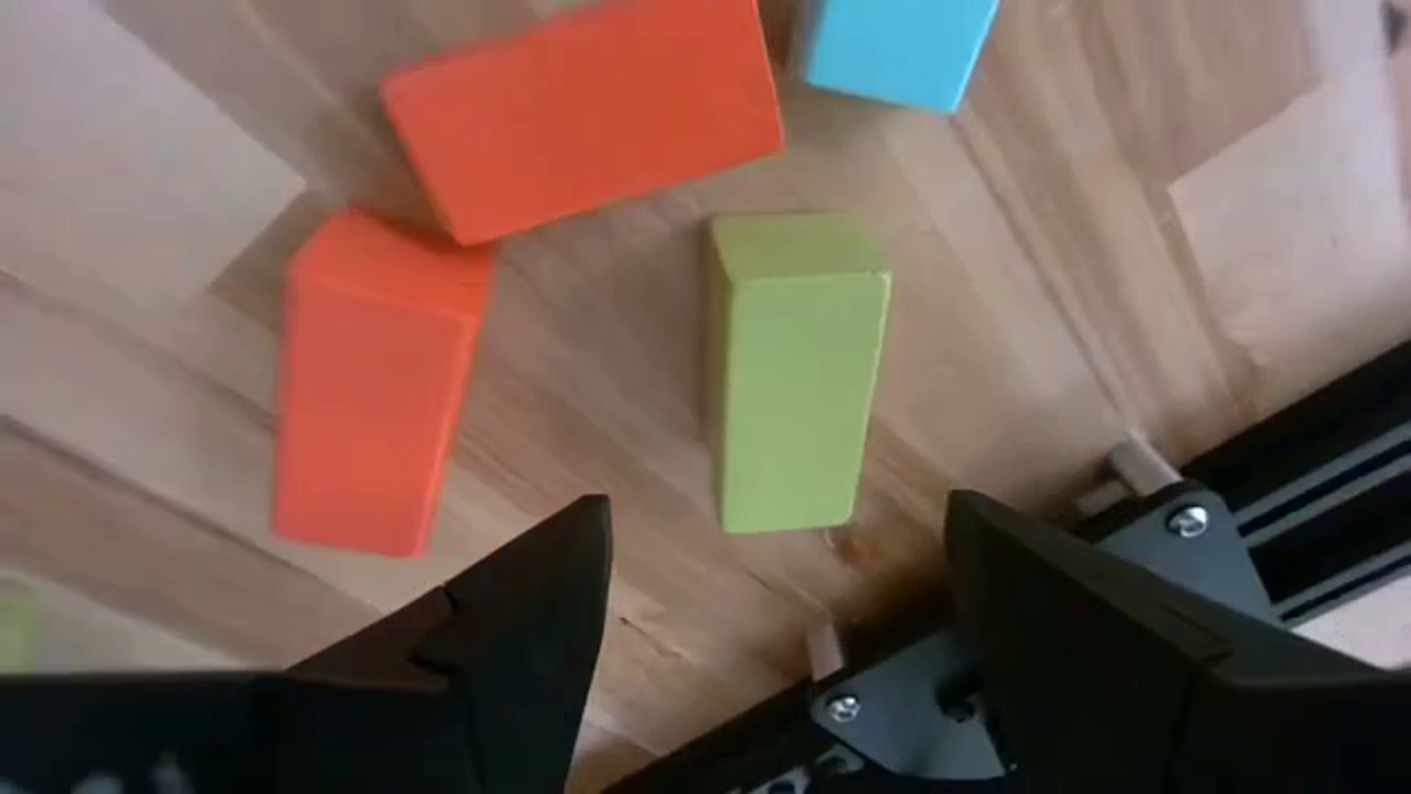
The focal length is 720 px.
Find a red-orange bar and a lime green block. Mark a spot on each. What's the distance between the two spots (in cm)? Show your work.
Red-orange bar: at (614, 102), depth ≈ 11.5 cm
Lime green block: at (801, 274), depth ≈ 12.2 cm
Difference across the image ≈ 4.1 cm
Depth difference = 12.2 − 11.5 = 0.7 cm
Straight-line distance = √(difference across the image² + depth difference²) = √(4.1² + 0.7²) = 4.2 cm
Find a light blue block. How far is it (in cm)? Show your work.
Location: (889, 51)
Edges: (799, 57), (977, 57)
Size in pixels = 977 − 799 = 178 px
Actual size ≈ 3.0 cm
Depth = focal length × actual size / size in pixels = 720 × 3.0 / 178 = 12.1 cm
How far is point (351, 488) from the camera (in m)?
0.13
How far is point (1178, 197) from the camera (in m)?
0.16
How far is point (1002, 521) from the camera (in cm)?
9.2
